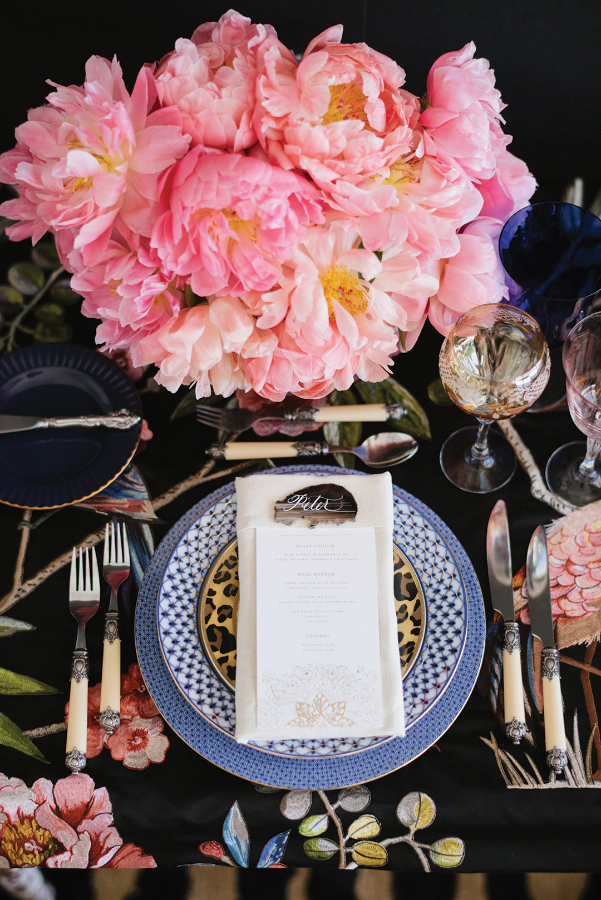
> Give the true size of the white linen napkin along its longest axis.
0.24 meters
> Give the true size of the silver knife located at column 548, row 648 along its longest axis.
0.23 meters
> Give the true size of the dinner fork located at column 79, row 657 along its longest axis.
0.20 meters
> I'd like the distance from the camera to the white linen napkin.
0.84 meters
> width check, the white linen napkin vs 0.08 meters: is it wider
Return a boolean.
true
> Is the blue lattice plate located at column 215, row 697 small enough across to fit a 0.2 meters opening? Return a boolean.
false
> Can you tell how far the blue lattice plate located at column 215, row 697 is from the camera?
0.76 meters
